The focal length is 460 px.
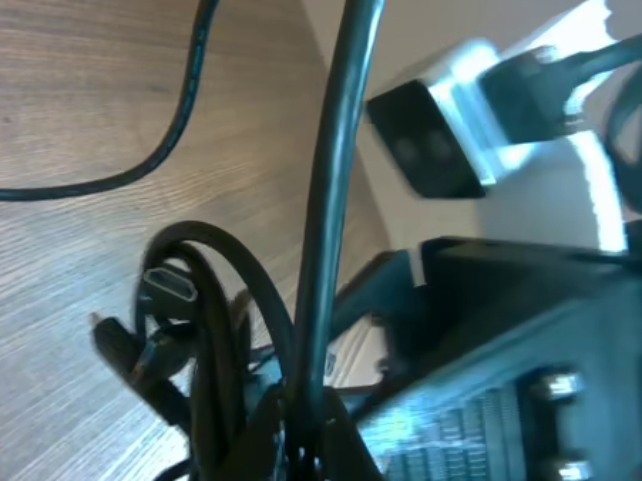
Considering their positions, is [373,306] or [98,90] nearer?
[373,306]

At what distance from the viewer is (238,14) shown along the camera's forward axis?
54.0 centimetres

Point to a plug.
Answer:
[168, 289]

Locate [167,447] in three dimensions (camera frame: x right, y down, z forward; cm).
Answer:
(-10.4, 14.0, 30.6)

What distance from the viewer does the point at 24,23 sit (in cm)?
29.0

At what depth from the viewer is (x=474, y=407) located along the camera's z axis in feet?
0.345

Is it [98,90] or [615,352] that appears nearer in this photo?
[615,352]

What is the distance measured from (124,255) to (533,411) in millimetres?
279

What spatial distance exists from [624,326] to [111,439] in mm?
276

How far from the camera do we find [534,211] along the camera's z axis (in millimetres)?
145

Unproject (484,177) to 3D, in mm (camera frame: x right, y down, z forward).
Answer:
(50, -19, 144)

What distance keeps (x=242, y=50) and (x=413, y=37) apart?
0.291 metres

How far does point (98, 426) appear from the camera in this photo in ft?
0.876

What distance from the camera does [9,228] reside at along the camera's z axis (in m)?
0.250

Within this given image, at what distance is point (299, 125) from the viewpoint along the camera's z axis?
2.013ft

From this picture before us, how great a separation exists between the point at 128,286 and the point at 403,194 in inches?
21.91

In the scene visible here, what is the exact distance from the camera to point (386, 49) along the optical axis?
709 mm

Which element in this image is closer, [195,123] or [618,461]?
[618,461]
